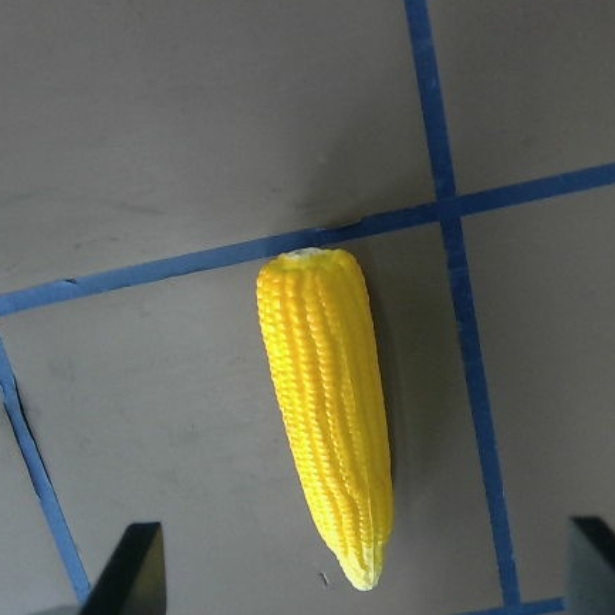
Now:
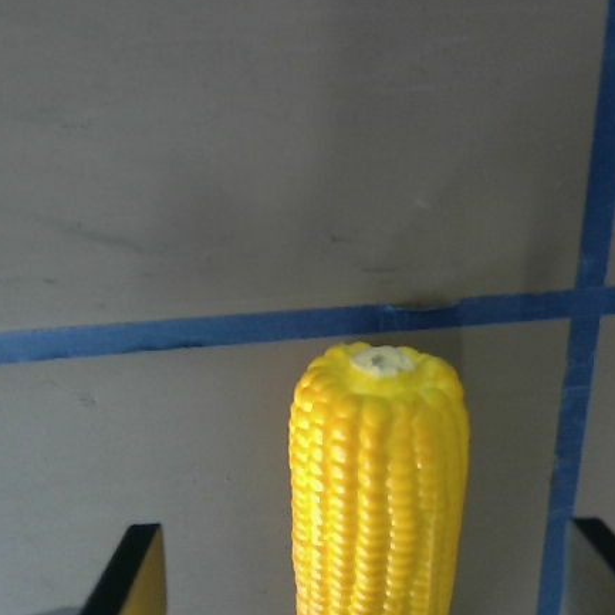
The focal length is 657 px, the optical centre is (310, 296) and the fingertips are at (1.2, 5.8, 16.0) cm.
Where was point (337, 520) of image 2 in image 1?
[285, 348]
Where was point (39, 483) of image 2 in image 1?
[123, 372]
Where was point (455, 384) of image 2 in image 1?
[351, 262]
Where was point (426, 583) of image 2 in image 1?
[349, 386]
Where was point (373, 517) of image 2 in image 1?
[304, 341]
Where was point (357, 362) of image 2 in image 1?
[287, 255]
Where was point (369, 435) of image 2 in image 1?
[291, 289]
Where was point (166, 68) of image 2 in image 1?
[160, 106]
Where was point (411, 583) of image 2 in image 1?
[339, 386]
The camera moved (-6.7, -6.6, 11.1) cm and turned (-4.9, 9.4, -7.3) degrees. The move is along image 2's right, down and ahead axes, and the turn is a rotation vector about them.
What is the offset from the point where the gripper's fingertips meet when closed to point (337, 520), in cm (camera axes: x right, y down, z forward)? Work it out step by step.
Match in image 1: (285, 348)
Lens distortion: small
Corrected for the turn = (285, 348) rotated by (4.9, -9.4, 7.3) degrees = (173, 282)
Disparity in y = 282 − 520 = -238 px
Pixels from centre = 282 − 296 = -14 px
Depth = (focal length × move down − pixels from centre × move ahead) / disparity = (657 × (-6.6) − (-14) × 11.1) / (-238) = (-4336.2 − (-155.4)) / (-238) = -4180.8 / (-238) = 17.6 cm
Right of the camera = (x − centre x) × depth / focal length = (337 − 310) × 17.6 / 657 = 0.7 cm
Down from the camera = (y − centre y) × depth / focal length = (520 − 296) × 17.6 / 657 = 6.0 cm
From the fingertips = (right, down, depth) − fingertips = (0.7, 6.0, 17.6) − (1.2, 5.8, 16.0) = (-0.5, 0.2, 1.6) cm
Would the fingertips close on that exact spot? no
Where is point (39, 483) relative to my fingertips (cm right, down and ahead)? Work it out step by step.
Match in image 1: (123, 372)
Lens distortion: small
Corrected for the turn = (123, 372) rotated by (4.9, -9.4, 7.3) degrees = (-4, 286)
Disparity in y = 286 − 483 = -197 px
Pixels from centre = 286 − 296 = -10 px
Depth = (focal length × move down − pixels from centre × move ahead) / disparity = (657 × (-6.6) − (-10) × 11.1) / (-197) = (-4336.2 − (-111)) / (-197) = -4225.2 / (-197) = 21.4 cm
Right of the camera = (x − centre x) × depth / focal length = (39 − 310) × 21.4 / 657 = -8.8 cm
Down from the camera = (y − centre y) × depth / focal length = (483 − 296) × 21.4 / 657 = 6.1 cm
From the fingertips = (right, down, depth) − fingertips = (-8.8, 6.1, 21.4) − (1.2, 5.8, 16.0) = (-10.0, 0.3, 5.4) cm
Would the fingertips close on that exact spot? no
